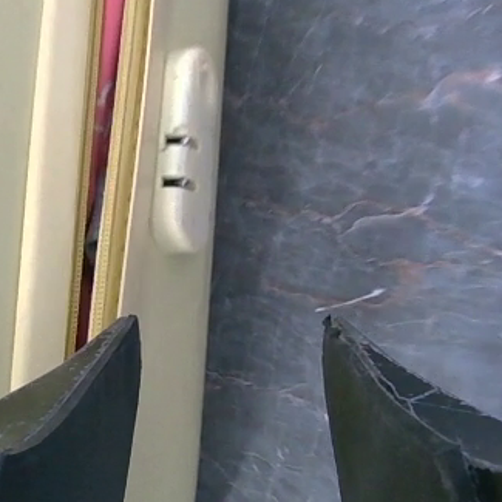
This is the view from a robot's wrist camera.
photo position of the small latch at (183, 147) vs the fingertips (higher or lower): Higher.
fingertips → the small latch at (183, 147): 10.7cm.
